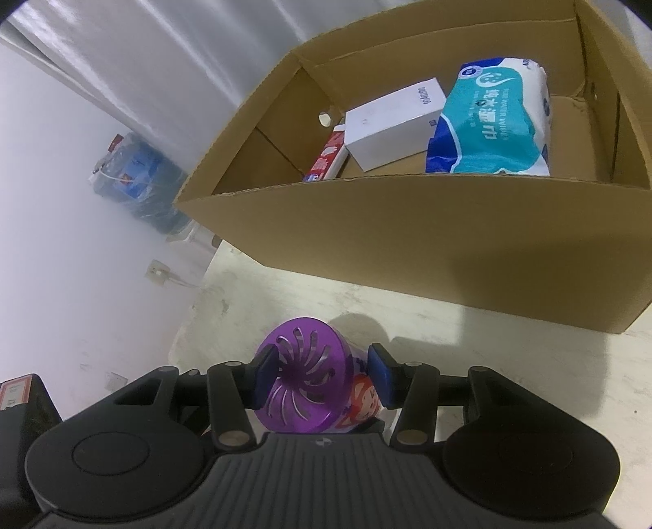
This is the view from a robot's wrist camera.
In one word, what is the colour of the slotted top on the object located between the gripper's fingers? Purple
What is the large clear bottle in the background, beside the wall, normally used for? Holding drinking water
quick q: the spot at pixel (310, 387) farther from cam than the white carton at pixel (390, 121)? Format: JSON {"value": false}
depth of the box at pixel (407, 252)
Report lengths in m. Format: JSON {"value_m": 0.140}
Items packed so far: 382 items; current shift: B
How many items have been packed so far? 382 items
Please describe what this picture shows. A black robotic gripper is positioned around a container on a pale surface, in front of an open cardboard box containing several packaged goods.
